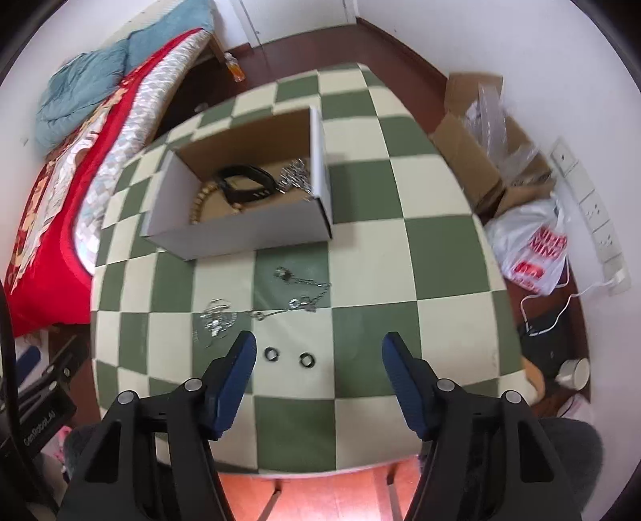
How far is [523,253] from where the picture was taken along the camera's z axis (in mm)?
473

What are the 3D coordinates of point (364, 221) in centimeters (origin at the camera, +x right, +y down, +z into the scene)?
(4.5, -5.0, 23.8)

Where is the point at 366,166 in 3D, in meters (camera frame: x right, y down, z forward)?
(0.054, -0.119, 0.257)

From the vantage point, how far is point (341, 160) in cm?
26.6

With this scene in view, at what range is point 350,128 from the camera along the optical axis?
0.281 meters

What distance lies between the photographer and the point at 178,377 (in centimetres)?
22.7

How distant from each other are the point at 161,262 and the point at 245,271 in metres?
0.136

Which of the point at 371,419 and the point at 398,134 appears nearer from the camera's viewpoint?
the point at 371,419

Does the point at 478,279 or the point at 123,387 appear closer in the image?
the point at 478,279

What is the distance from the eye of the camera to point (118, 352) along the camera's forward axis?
25.4cm

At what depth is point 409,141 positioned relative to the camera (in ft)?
0.847

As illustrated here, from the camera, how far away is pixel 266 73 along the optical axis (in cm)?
117.9

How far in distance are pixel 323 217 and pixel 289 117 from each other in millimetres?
125

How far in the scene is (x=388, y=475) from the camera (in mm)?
166

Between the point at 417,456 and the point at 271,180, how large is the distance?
1.035 ft

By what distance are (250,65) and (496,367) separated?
206.8cm

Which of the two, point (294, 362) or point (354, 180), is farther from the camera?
point (354, 180)
